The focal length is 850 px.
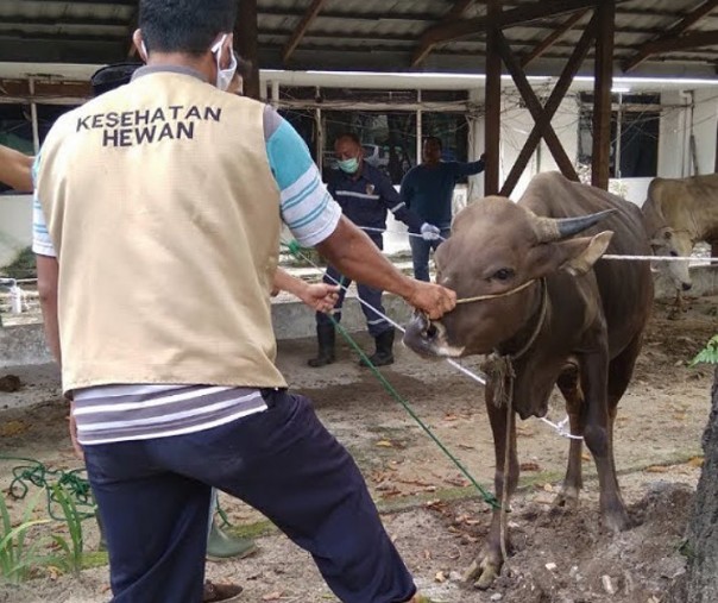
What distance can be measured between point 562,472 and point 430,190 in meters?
4.93

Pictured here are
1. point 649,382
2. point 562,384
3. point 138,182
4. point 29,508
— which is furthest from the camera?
point 649,382

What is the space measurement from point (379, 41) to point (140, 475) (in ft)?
26.1

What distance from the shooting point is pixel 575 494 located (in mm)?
4109

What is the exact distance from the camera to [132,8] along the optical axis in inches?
297

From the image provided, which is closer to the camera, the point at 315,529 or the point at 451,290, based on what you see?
the point at 315,529

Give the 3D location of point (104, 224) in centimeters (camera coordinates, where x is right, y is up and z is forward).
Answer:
(-54, 16, 181)

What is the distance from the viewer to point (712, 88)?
14.8m

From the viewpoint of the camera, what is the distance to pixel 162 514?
78.1 inches

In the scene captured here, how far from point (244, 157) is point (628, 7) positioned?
863 cm

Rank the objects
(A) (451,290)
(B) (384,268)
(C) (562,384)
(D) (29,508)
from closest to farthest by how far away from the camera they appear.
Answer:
(B) (384,268) → (A) (451,290) → (D) (29,508) → (C) (562,384)

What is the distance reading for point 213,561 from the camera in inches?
147

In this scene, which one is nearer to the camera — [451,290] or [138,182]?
[138,182]

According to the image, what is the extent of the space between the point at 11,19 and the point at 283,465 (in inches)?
276

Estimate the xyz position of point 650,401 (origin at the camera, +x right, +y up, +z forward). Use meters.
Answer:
(2.22, -0.76, 6.46)

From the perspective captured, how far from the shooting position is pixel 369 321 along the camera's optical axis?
7.53m

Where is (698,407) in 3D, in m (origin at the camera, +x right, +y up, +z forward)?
(2.51, -0.78, 6.30)

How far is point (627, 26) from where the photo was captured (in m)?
9.89

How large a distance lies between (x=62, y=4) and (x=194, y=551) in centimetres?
656

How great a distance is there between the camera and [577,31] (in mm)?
9992

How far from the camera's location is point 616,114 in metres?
14.8

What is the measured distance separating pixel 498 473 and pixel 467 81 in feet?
31.9

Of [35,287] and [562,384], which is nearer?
[562,384]
